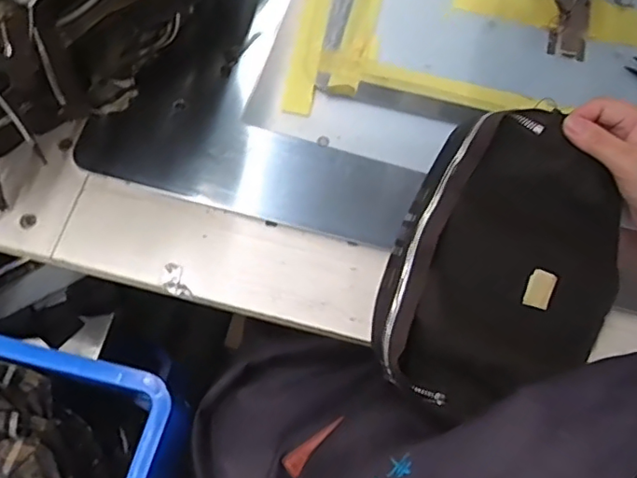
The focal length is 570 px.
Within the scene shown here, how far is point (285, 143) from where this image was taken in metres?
0.460

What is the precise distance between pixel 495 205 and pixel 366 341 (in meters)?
0.142

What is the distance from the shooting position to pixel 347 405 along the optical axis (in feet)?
1.663

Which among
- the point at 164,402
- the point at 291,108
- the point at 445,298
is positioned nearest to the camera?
the point at 445,298

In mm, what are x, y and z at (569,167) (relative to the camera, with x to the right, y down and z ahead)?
(186, -53, 411)

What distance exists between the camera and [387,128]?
0.469 metres

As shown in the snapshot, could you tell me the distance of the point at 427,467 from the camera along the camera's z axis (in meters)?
0.283

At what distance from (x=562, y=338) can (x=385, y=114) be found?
0.224 metres

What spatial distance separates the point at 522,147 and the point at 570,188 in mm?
46

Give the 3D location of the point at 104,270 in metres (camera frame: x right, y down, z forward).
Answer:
(-0.157, 0.023, 0.429)

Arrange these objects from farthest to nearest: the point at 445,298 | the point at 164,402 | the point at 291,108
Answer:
the point at 164,402
the point at 291,108
the point at 445,298

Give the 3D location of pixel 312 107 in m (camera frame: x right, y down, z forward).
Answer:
(-0.004, -0.108, 0.470)

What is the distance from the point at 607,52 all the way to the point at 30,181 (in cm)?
49.2

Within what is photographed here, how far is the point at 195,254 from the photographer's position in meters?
0.433

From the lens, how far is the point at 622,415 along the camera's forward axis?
11.18 inches

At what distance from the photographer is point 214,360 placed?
92.2 cm

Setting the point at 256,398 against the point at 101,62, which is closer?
the point at 101,62

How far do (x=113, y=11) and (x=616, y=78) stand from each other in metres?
0.420

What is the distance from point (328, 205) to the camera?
445mm

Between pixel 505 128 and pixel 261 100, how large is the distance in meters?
0.197

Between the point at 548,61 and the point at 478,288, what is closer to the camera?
the point at 478,288

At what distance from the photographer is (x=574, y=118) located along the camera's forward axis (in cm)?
40.3

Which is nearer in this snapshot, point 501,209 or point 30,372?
point 501,209
